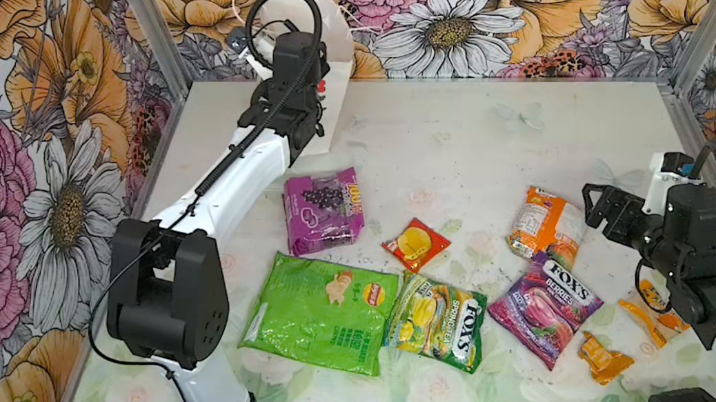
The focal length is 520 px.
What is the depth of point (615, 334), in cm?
87.1
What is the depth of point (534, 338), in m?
0.840
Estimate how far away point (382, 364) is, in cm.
83.3
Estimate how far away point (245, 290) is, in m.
0.908
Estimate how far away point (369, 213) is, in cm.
100.2
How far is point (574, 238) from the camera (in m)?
0.946
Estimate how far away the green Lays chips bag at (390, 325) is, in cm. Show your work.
Opposite edges: (379, 376), (400, 274)
Physical span ≈ 17.1 cm
Apparent span = √((400 - 379)² + (376 - 274)²) = 104 px
Depth = focal length × physical span / apparent span = 520 × 17.1 / 104 = 85.5 cm
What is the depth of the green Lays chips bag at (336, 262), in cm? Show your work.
Opposite edges: (271, 251), (400, 274)
Physical span ≈ 23.2 cm
Apparent span = √((400 - 271)² + (274 - 251)²) = 131 px
Depth = focal length × physical span / apparent span = 520 × 23.2 / 131 = 92.1 cm
